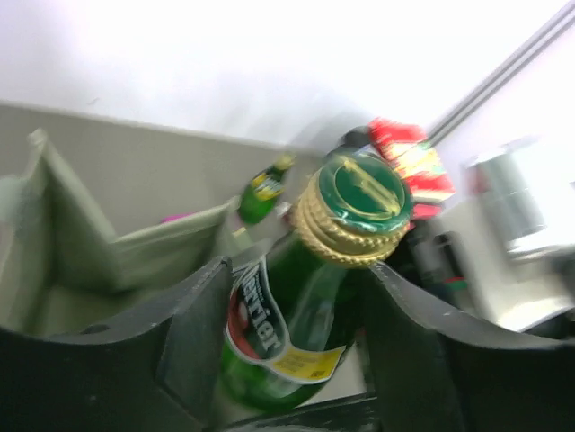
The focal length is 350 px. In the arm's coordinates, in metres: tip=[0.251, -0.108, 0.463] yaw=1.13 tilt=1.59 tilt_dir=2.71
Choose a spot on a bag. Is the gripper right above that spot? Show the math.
Bag: at (135, 252)
Going straight down, the gripper lands at: (129, 430)
Gap right in the image ≈ -0.063 m
Gap up in the image ≈ 0.094 m
Image right, in the arm's axes = (cos(yaw), sin(yaw)) = (cos(1.13), sin(1.13)) = (0.427, 0.904)
Image up, in the arm's axes = (-sin(yaw), cos(yaw)) = (-0.904, 0.427)
Move = gap right × image right + gap up × image up = -0.063 × (0.427, 0.904) + 0.094 × (-0.904, 0.427) = (-0.112, -0.017) m
New position = tip + move = (0.251, -0.108) + (-0.112, -0.017) = (0.139, -0.125) m
Length of the move = √((-0.112)² + (-0.017)²) = 0.113 m
Lined up (within 0.02 m)? 0.113 ≥ 0.02, so no
